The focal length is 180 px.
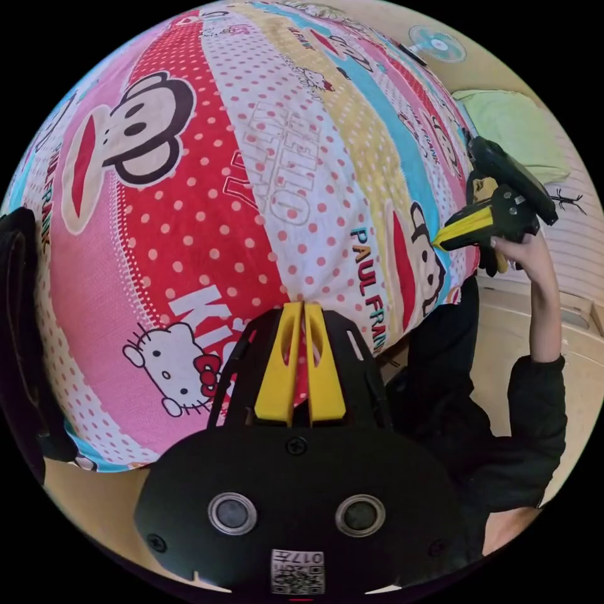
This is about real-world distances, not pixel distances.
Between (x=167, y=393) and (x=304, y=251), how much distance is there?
158 mm

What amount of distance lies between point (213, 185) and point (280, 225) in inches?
2.31

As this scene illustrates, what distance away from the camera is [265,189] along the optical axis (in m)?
0.11

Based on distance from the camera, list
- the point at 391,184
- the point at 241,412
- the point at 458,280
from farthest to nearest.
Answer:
the point at 458,280 > the point at 391,184 > the point at 241,412

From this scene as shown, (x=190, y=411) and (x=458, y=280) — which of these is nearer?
(x=190, y=411)

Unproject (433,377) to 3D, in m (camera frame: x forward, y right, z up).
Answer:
(0.395, 0.358, -0.190)

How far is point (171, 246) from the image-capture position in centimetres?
9.6

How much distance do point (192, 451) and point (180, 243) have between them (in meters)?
0.12

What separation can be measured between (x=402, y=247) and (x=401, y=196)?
0.205ft

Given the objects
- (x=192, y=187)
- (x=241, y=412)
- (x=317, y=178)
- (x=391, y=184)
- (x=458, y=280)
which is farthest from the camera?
(x=458, y=280)

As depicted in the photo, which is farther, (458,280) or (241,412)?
(458,280)

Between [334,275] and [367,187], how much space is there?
97mm

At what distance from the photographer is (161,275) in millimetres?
96

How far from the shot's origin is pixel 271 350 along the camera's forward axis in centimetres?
8.9

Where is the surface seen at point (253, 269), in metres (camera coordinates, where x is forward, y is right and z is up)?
(0.122, -0.036, 0.028)

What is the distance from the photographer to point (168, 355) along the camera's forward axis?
104 millimetres

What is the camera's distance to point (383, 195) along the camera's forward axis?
152 mm

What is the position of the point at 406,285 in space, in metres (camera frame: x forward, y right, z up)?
(0.194, 0.124, 0.028)

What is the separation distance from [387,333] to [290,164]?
200 mm

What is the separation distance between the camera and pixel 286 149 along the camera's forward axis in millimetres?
110

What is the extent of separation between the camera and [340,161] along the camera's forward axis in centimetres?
12.6

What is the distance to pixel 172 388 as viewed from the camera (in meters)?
0.11
